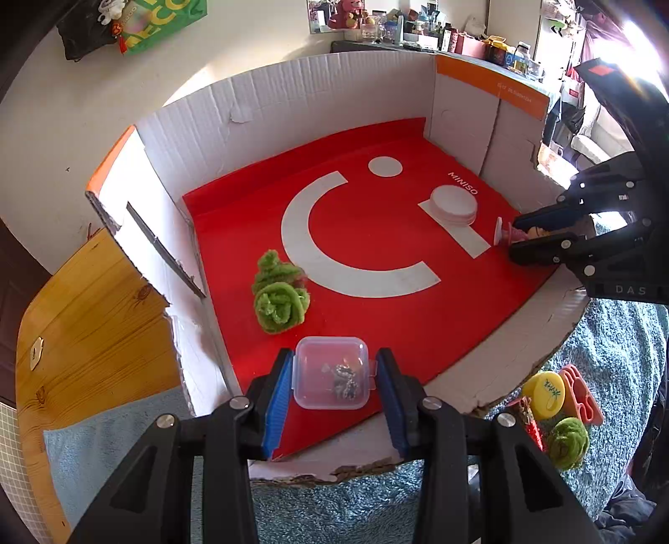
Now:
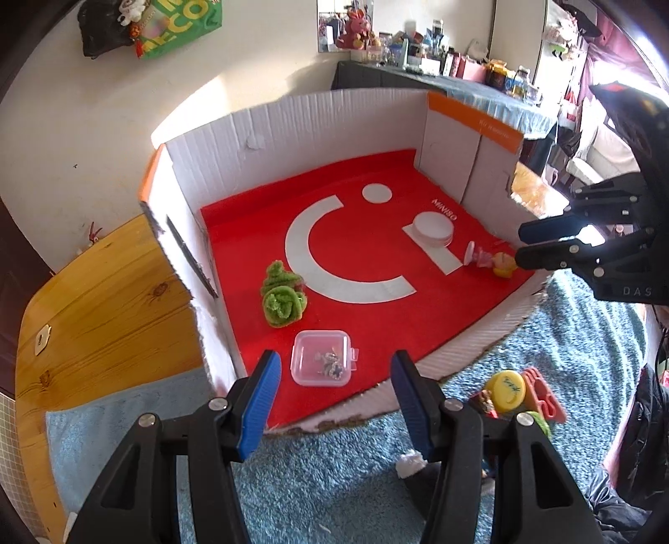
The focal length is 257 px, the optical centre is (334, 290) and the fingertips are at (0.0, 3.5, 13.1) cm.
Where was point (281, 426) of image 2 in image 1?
[284, 459]
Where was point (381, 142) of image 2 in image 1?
[386, 111]
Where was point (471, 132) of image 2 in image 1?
[488, 96]
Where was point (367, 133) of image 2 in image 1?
[369, 100]
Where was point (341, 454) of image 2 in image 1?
[359, 483]
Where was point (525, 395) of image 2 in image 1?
[565, 398]
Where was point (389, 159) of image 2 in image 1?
[396, 128]
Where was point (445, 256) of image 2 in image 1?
[470, 236]
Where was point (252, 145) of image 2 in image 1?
[236, 118]
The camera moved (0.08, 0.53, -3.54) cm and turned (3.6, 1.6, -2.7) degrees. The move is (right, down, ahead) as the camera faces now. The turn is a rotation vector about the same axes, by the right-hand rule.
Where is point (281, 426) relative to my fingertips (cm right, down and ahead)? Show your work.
In image 1: (284, 459)
Lens distortion: too large to triangulate
Depth by eye ≈ 13.7 cm
Right of the camera ≈ -3.2 cm
Down from the camera ≈ 8.2 cm
From the fingertips = (right, down, depth) - fingertips = (-3.2, 8.2, 13.7) - (0.0, 3.5, 13.1) = (-3.2, 4.7, 0.6) cm
If I closed now, would that point be between the fingertips? no
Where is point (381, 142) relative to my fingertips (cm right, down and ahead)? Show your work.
In image 1: (386, 111)
Lens distortion: too large to triangulate
Depth by eye ≈ 25.1 cm
Right of the camera ≈ 5.2 cm
Down from the camera ≈ -16.6 cm
From the fingertips = (right, down, depth) - fingertips = (5.2, -16.6, 25.1) - (0.0, 3.5, 13.1) = (5.2, -20.1, 12.0) cm
If I closed now, would that point be between the fingertips? no
